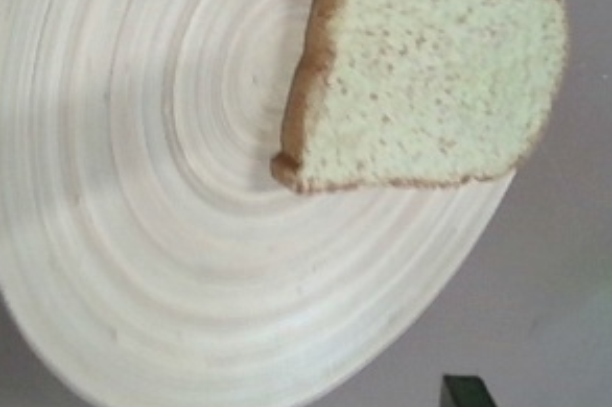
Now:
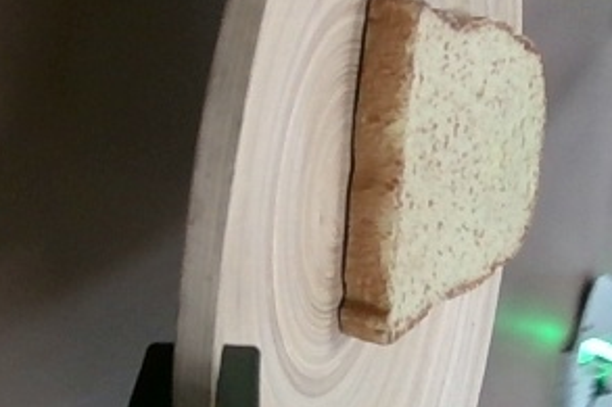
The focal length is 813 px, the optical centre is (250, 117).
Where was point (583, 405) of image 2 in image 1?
out of view
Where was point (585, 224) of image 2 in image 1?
out of view
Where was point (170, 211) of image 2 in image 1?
hidden
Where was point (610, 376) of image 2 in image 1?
out of view
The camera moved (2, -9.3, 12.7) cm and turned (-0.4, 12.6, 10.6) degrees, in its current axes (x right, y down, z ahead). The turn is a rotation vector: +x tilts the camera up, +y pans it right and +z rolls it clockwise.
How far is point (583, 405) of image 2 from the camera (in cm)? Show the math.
In image 1: out of view, so can't triangulate
Depth by eye: about 108.2 cm
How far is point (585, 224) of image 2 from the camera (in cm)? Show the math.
In image 1: out of view, so can't triangulate
Depth by eye: about 101.5 cm
